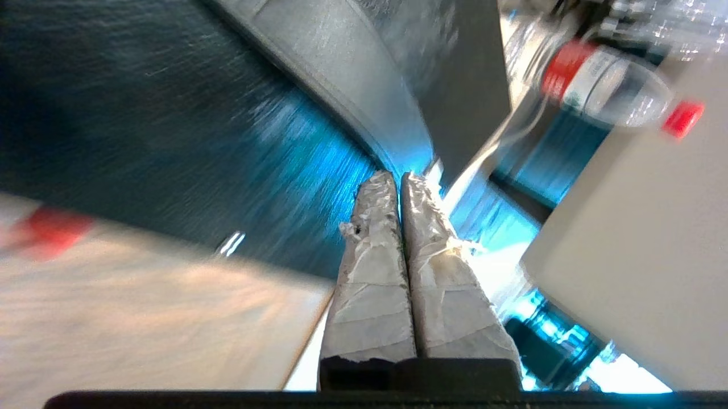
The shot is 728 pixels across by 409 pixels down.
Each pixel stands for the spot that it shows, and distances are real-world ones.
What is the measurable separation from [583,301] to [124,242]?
0.574 metres

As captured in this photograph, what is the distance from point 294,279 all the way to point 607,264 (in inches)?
16.81

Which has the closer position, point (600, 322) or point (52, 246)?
point (52, 246)

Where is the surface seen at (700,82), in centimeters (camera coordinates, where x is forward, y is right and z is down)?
(42.2, 38.6, -14.5)

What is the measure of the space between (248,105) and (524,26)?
12.41 inches

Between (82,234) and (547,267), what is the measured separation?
0.573 metres

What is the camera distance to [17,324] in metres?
0.247

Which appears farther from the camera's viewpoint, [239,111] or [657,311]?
[657,311]

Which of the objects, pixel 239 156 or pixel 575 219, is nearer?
pixel 239 156

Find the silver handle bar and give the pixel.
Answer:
[341,74]

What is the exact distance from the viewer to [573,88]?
1.289 ft

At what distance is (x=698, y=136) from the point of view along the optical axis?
428mm

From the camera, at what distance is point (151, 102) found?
21.9cm

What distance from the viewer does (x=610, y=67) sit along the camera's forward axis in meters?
0.369

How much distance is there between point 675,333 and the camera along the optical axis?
0.466m

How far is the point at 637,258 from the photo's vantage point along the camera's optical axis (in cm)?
48.4

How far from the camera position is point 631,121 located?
1.233 feet

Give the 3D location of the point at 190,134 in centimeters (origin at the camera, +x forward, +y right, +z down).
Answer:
(25.0, -12.0, -5.0)

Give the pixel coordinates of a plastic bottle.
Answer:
(608,85)
